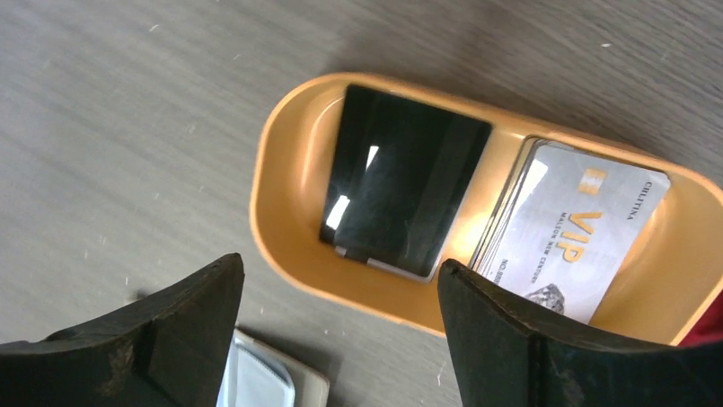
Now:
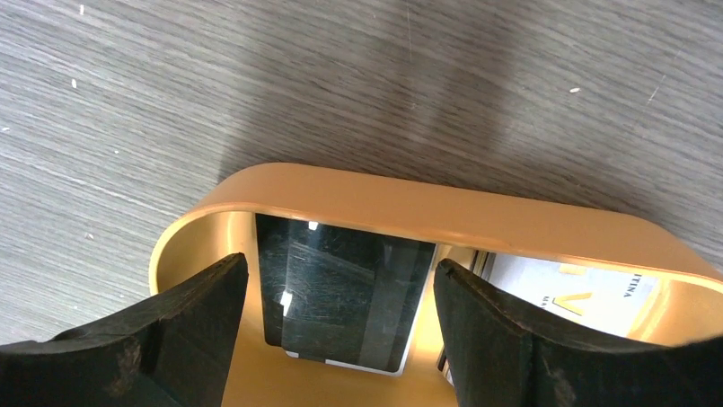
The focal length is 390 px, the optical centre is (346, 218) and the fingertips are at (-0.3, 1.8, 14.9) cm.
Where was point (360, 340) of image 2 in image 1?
[402, 241]
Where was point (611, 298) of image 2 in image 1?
[617, 219]
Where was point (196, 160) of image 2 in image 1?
[300, 70]
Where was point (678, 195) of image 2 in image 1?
[678, 143]
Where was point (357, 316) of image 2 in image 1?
[404, 218]
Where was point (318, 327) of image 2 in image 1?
[369, 225]
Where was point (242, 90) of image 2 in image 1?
[350, 16]
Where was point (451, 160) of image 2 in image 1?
[502, 93]
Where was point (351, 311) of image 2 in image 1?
[400, 212]
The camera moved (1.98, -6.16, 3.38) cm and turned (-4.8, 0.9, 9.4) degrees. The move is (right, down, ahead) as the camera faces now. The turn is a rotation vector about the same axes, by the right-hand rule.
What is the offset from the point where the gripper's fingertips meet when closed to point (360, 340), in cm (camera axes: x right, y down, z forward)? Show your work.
Same point in image 1: (402, 241)
Lens distortion: small
Corrected for the turn = (402, 241) rotated by (4.8, -0.9, -9.4) degrees = (396, 200)
Shift in y = 200 − 340 = -140 px
Pixels from centre = 200 − 218 = -18 px
Depth = (focal length × move down − pixels from centre × move ahead) ÷ shift = (390 × (-6.16) − (-18) × 3.38) ÷ (-140) = (-2402.4 − (-60.84)) ÷ (-140) = -2341.56 ÷ (-140) = 16.7 cm
Right of the camera = (x − centre x) × depth ÷ focal length = (360 − 346) × 16.7 ÷ 390 = 0.6 cm
Down from the camera = (y − centre y) × depth ÷ focal length = (340 − 218) × 16.7 ÷ 390 = 5.2 cm
Offset = (right, down, depth) − fingertips = (0.6, 5.2, 16.7) − (-0.3, 1.8, 14.9) = (0.9, 3.4, 1.8) cm
Between the fingers? no
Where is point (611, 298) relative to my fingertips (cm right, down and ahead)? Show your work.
Same point in image 1: (617, 219)
Lens distortion: small
Corrected for the turn = (617, 219) rotated by (4.8, -0.9, -9.4) degrees = (604, 143)
Shift in y = 143 − 298 = -155 px
Pixels from centre = 143 − 218 = -75 px
Depth = (focal length × move down − pixels from centre × move ahead) ÷ shift = (390 × (-6.16) − (-75) × 3.38) ÷ (-155) = (-2402.4 − (-253.5)) ÷ (-155) = -2148.9 ÷ (-155) = 13.9 cm
Right of the camera ≈ 9.6 cm
Down from the camera ≈ 2.9 cm
Offset = (right, down, depth) − fingertips = (9.6, 2.9, 13.9) − (-0.3, 1.8, 14.9) = (9.9, 1.1, -1.0) cm
Between the fingers? no
